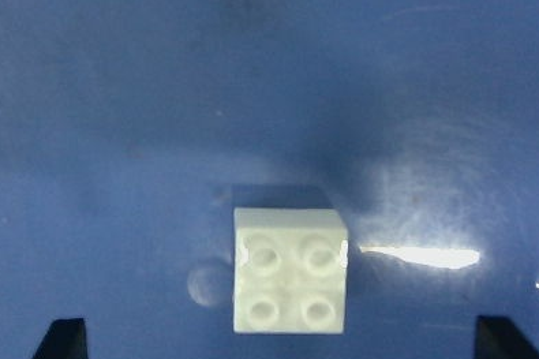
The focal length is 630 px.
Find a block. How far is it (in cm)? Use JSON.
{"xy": [292, 251], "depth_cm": 18.7}
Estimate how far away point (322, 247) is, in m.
0.187
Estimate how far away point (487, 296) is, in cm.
21.1
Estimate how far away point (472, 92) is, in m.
0.200
